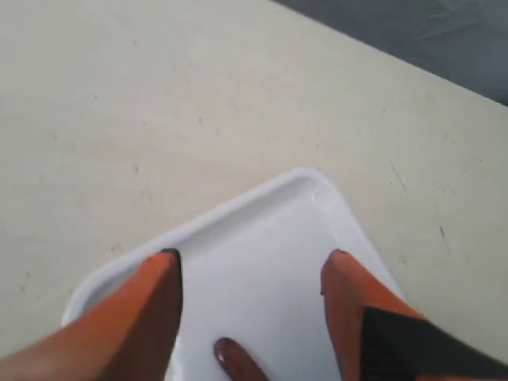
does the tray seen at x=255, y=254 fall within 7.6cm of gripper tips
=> no
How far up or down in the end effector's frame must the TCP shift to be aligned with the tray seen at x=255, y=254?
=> down by 5.7cm
